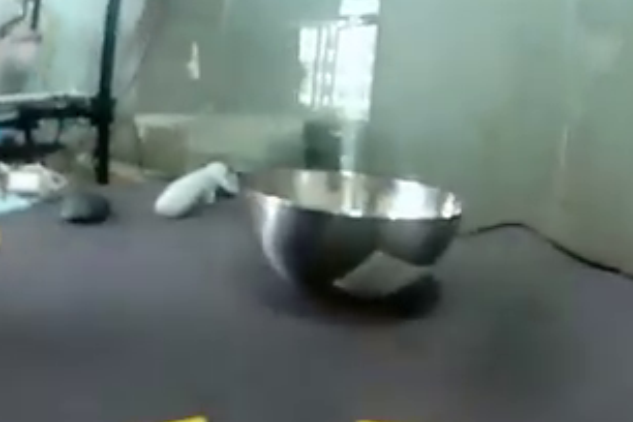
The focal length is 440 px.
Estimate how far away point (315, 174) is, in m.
0.46
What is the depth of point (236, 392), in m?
0.23
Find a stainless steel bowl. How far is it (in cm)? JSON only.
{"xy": [367, 236], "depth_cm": 29.0}
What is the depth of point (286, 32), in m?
0.88
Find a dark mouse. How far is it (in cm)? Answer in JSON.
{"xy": [81, 205], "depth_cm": 52.2}
